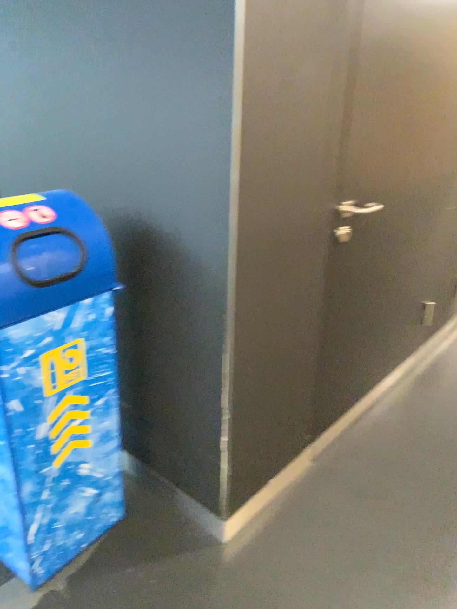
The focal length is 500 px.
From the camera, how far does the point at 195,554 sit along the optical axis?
1607 millimetres

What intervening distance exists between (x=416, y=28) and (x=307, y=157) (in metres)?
0.74

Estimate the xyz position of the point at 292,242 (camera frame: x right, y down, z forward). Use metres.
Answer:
(0.19, -0.16, 1.49)

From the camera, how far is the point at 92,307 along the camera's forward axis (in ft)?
4.58

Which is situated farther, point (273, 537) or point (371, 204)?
point (371, 204)

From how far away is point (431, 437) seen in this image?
2182 mm

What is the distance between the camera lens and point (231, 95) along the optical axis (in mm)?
1160

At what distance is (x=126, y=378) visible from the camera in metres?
1.79

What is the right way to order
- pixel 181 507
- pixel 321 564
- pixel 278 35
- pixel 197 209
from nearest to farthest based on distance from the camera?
pixel 278 35
pixel 197 209
pixel 321 564
pixel 181 507

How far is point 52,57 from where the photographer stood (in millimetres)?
1572

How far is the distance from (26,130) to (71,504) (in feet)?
4.16

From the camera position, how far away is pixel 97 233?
4.46ft

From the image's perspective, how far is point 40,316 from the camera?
1.25 meters

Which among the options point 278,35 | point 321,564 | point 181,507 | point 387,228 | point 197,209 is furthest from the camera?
point 387,228

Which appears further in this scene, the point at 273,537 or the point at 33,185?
the point at 33,185

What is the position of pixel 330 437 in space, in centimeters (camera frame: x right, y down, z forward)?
(43, 59, 212)

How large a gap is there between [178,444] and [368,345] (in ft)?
3.08

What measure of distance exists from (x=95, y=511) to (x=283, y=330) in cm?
83

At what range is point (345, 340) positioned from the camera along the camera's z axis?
6.44ft

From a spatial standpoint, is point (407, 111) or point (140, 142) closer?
point (140, 142)

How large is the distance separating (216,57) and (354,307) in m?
1.11

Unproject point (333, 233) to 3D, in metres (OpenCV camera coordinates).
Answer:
(0.35, -0.21, 1.66)

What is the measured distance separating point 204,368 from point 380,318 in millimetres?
1004
